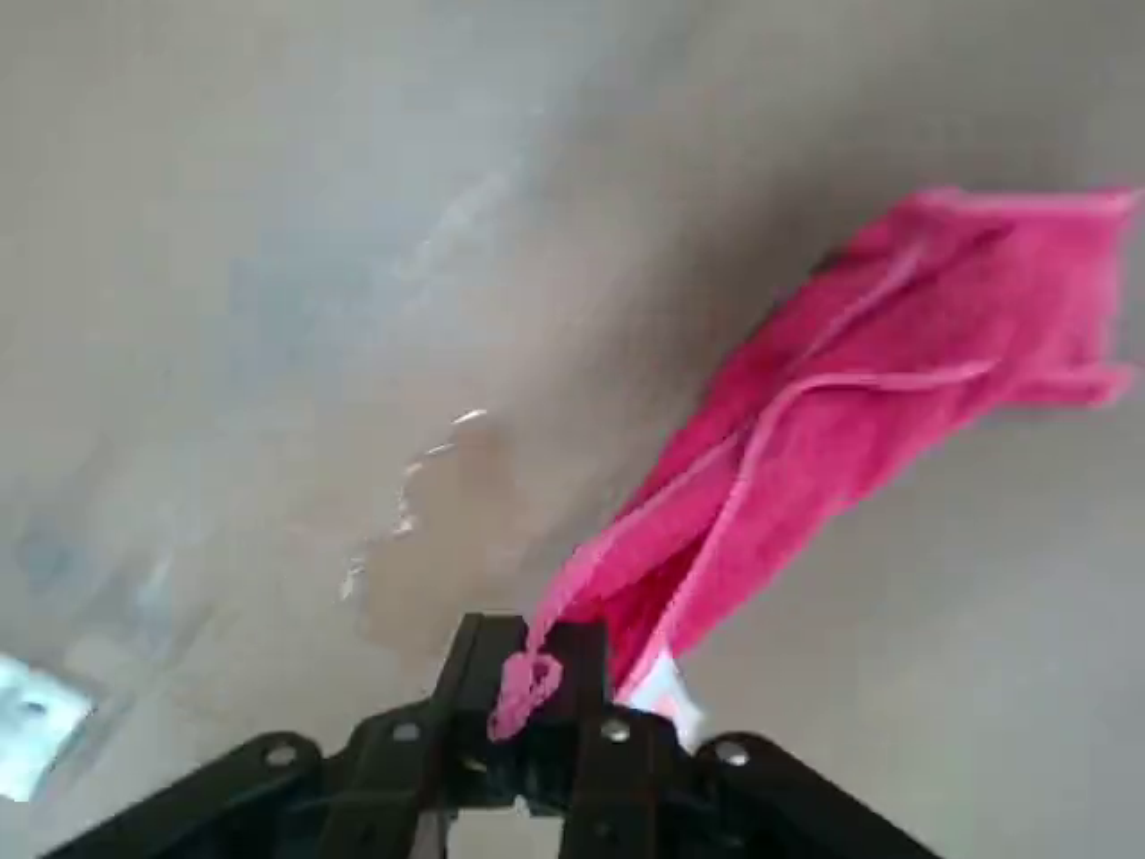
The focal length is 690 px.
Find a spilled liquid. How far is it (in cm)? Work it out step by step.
Pixel: (448, 555)
Edge pixels: (396, 507), (512, 574)
Size in the image = √((512 - 396)² + (574 - 507)²) = 134 px
Actual size ≈ 6.4 cm
Depth = focal length · actual size / size in the image = 690 · 6.4 / 134 = 33.0 cm
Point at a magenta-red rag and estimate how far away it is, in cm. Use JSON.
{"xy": [968, 305], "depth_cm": 24.7}
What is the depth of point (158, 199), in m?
0.269
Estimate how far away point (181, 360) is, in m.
0.296
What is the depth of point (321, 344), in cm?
29.1
